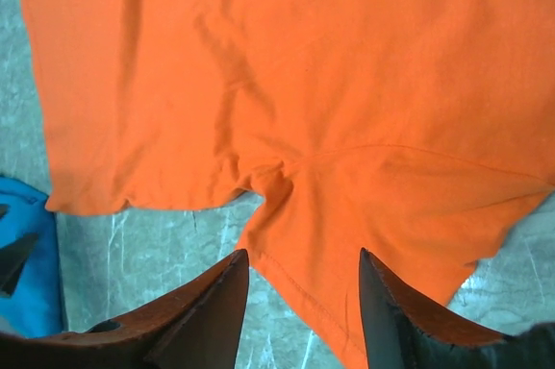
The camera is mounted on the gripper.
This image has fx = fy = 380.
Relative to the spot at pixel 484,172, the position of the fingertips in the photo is lower.
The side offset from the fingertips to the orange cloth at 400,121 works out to 5.4 centimetres to the right.
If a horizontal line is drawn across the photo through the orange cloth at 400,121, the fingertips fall below it.
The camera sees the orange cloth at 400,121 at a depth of 22.1 centimetres.
